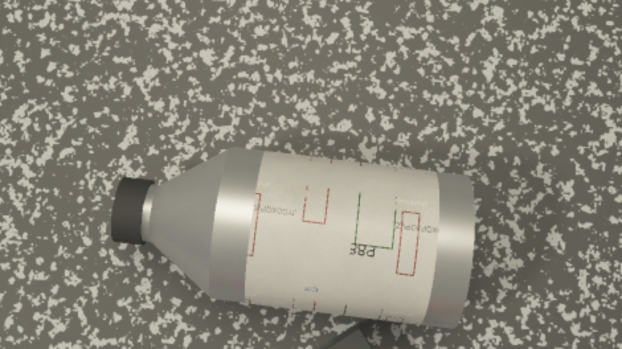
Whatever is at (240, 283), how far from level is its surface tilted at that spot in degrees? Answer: approx. 49°
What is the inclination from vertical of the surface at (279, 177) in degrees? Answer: approx. 53°
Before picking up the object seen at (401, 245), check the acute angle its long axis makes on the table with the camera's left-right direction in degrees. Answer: approx. 7°
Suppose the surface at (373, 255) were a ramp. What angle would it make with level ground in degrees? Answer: approx. 12°
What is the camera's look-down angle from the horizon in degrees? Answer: approx. 84°
